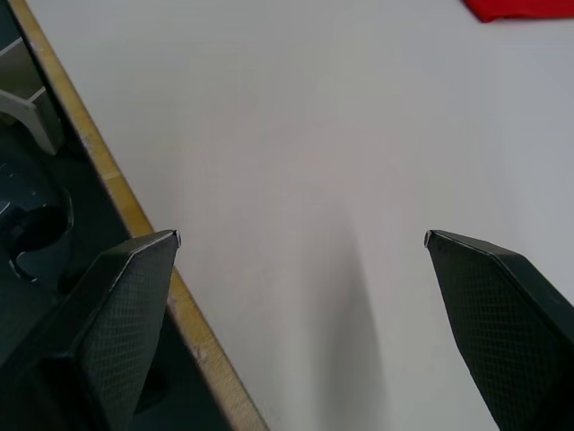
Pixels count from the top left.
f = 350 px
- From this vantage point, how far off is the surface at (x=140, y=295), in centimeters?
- I'd say 7.3 centimeters.
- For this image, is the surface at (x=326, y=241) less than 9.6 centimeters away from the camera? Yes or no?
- no
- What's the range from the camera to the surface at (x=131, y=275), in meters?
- About 0.070 meters.
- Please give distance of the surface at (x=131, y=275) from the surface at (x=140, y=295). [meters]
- Around 0.006 meters, point to point.
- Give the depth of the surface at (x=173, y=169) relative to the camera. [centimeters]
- I'd estimate 13.9 centimeters.
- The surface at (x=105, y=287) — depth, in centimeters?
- The depth is 6.2 centimeters.
